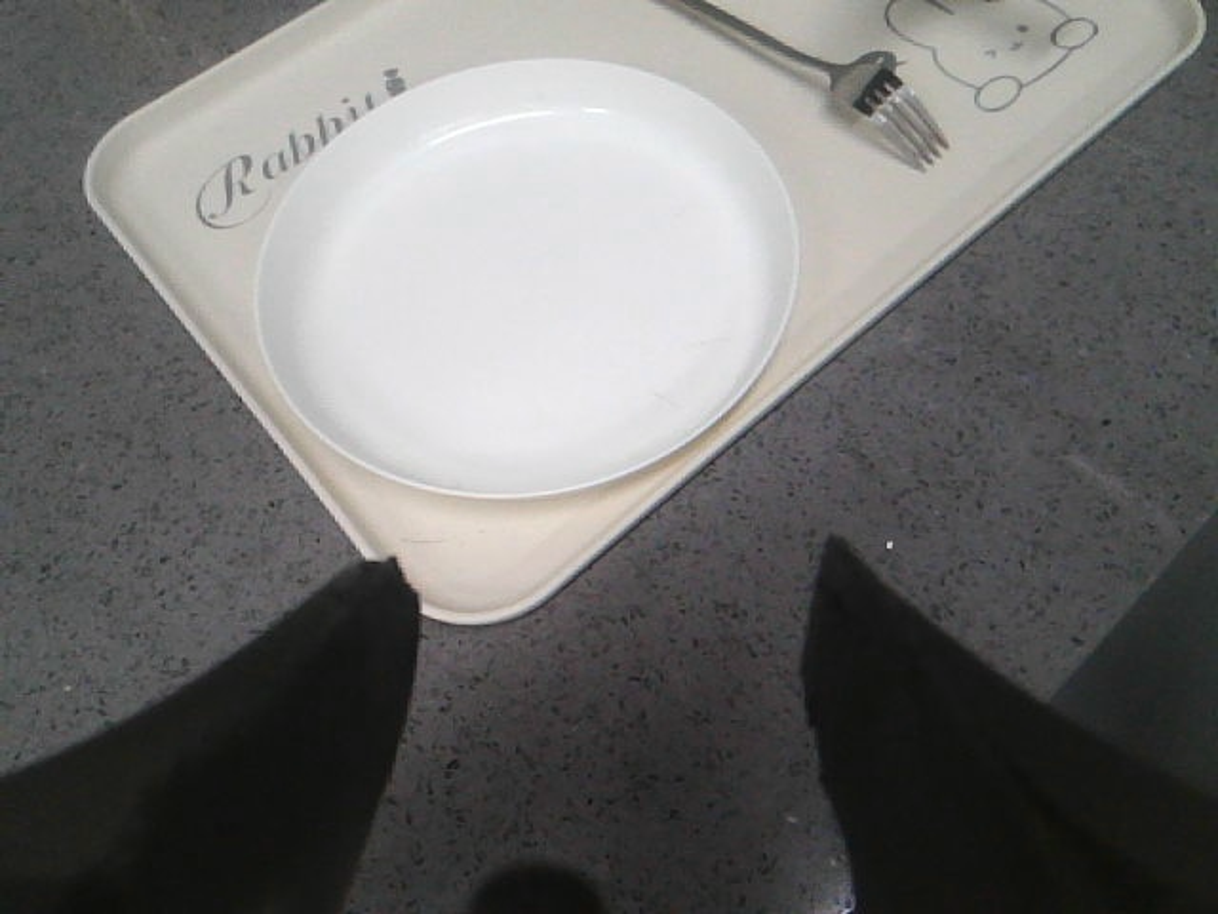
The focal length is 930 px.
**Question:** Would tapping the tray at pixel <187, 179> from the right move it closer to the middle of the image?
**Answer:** no

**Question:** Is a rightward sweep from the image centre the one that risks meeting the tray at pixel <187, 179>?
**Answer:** no

